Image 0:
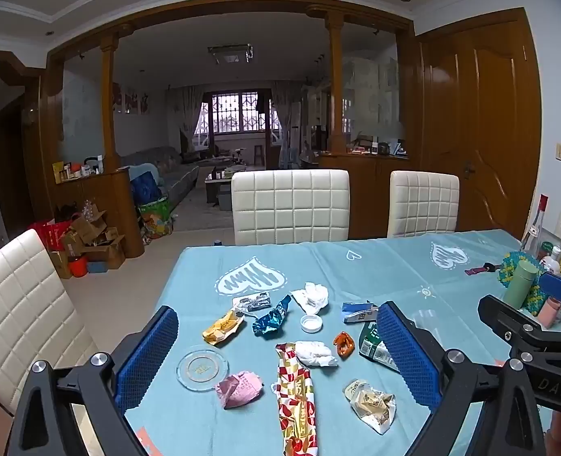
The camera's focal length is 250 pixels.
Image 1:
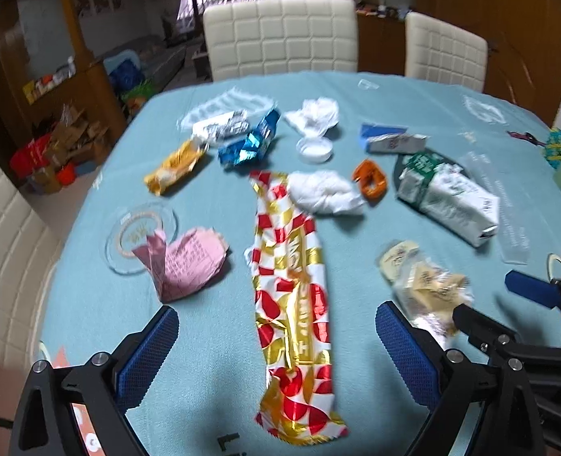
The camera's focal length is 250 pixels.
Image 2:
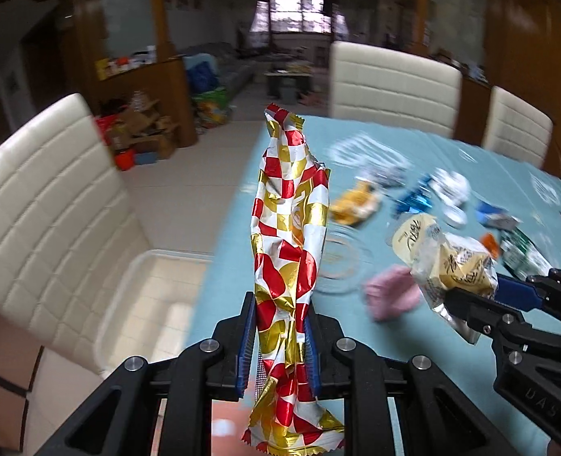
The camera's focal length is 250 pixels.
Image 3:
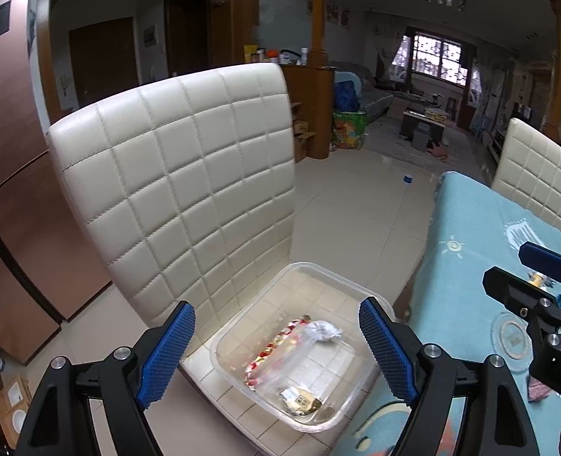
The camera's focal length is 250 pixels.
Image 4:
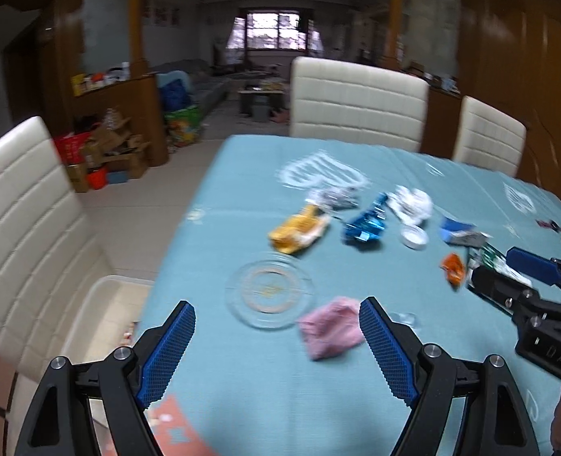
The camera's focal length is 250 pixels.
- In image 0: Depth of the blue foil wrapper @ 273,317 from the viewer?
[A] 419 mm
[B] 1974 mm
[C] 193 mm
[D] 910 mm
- A
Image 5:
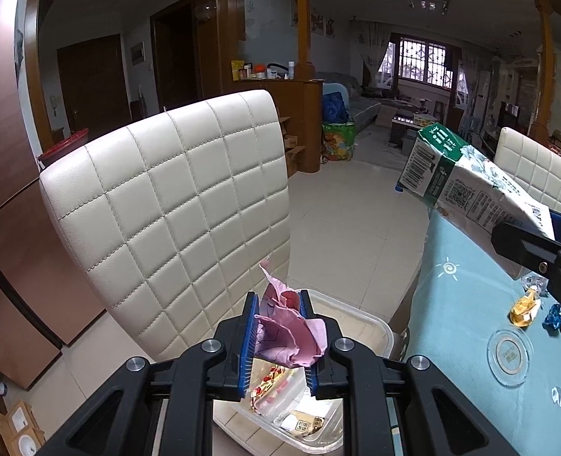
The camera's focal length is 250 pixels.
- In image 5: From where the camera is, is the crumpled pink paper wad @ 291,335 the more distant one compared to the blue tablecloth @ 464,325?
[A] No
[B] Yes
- A
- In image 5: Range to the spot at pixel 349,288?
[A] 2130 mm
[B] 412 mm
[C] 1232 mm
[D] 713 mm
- C
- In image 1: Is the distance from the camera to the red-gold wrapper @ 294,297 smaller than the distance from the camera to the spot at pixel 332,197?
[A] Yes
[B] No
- A
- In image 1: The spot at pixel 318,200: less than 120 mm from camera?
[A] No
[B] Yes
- A
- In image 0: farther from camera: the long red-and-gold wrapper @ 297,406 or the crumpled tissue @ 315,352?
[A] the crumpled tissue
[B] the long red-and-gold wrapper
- A
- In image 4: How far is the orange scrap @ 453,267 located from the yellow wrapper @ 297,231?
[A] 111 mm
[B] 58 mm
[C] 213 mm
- C
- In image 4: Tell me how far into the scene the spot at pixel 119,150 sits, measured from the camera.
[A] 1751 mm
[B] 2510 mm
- A
